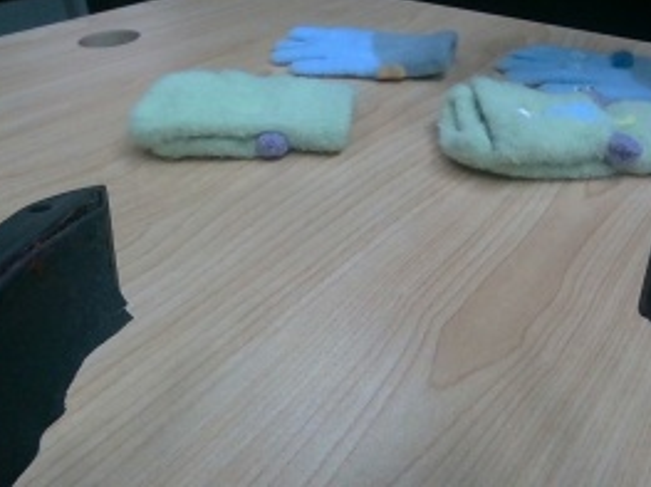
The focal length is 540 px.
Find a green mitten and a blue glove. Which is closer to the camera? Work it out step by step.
Green mitten: pixel (206, 112), depth ≈ 26.7 cm
Blue glove: pixel (320, 50), depth ≈ 38.1 cm
Depths: 26.7 < 38.1
Closer to the camera: green mitten
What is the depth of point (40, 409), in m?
0.068
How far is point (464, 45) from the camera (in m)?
0.411
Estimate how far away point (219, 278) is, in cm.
19.6
